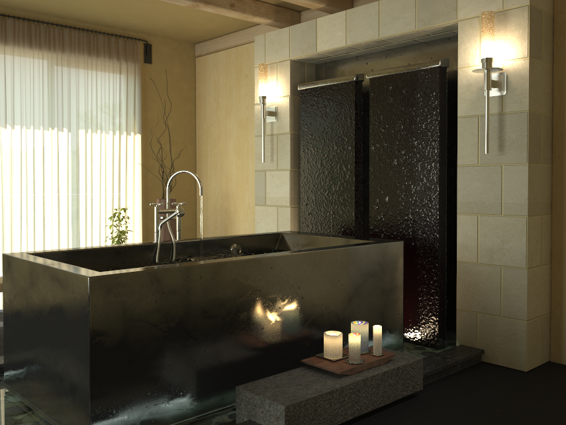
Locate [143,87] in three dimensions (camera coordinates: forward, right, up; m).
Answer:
(6.02, -1.44, 1.30)

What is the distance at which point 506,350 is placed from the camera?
360 centimetres

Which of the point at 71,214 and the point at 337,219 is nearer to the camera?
the point at 337,219

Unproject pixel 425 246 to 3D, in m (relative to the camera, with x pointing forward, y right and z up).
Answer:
(4.01, 0.97, -0.23)

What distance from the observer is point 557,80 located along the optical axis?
143 inches

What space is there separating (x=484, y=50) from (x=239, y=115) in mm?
2936

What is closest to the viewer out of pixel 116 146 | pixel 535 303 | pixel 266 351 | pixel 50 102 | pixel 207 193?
pixel 266 351

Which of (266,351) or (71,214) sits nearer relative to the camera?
(266,351)

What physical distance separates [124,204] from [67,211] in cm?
60

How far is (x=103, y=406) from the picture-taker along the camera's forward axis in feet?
7.94

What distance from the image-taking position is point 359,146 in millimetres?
4454

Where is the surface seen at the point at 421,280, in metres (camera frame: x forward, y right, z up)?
(4.05, 0.95, -0.47)

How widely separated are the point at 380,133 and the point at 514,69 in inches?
41.1

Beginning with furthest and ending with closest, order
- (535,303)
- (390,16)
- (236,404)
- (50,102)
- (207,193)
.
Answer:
(207,193) > (50,102) > (390,16) > (535,303) > (236,404)

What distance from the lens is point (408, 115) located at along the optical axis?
13.4ft

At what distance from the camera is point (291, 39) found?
486 centimetres

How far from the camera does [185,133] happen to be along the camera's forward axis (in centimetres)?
639

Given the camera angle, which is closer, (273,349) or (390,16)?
(273,349)

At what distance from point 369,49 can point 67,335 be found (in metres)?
3.11

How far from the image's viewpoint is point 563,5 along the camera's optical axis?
141 inches

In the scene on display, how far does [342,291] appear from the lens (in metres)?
3.41

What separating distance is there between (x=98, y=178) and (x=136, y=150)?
1.64 ft

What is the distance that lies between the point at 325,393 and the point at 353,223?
201 cm
